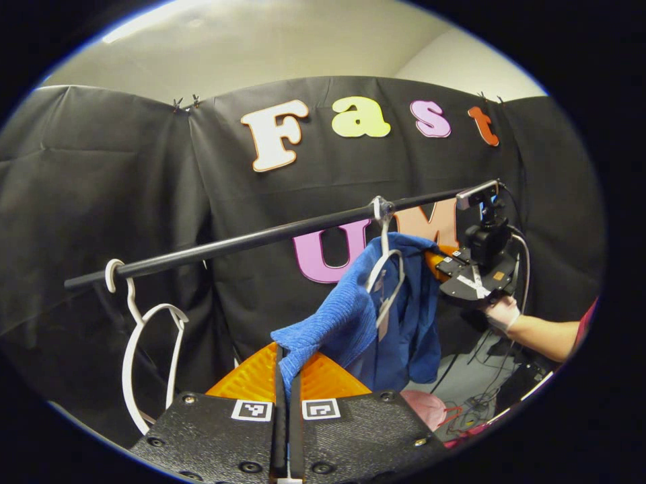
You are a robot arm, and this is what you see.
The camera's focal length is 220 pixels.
what is distance of the black rail at <259, 237> to the camera
Depth: 21.9 centimetres.
Depth comparison between the point at <153, 343> and the point at <217, 107>: which is farther?
Looks like the point at <217, 107>.
Tell me whether the point at <352, 162> is closer to the camera than the point at <104, 268>. Reply YES or NO.
NO
